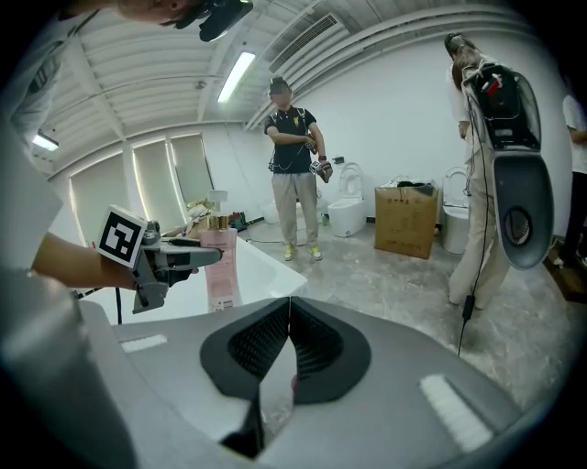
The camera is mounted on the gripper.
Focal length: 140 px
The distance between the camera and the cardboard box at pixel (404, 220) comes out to 0.98 metres.
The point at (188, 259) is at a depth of 0.16 metres.
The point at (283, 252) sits 1.66 metres from the camera.
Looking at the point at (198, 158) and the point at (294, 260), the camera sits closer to the point at (294, 260).
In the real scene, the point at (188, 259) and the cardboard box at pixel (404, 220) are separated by 1.37 metres, point to point.
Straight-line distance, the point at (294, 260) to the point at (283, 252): 0.26 metres.
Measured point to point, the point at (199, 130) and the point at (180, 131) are 0.41 metres apart.
